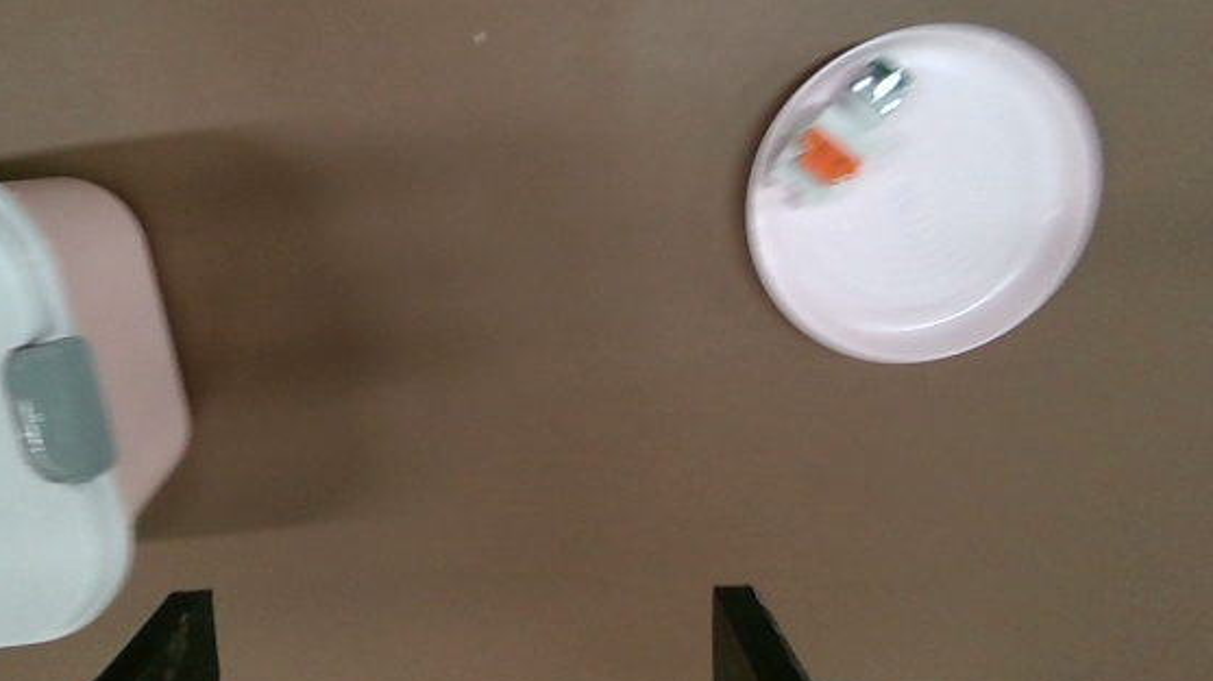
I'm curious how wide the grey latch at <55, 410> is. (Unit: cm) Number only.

3.7

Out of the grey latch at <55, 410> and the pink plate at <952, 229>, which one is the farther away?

pink plate

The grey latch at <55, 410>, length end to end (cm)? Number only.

6.7

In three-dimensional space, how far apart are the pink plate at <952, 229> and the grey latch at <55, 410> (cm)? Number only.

47.2

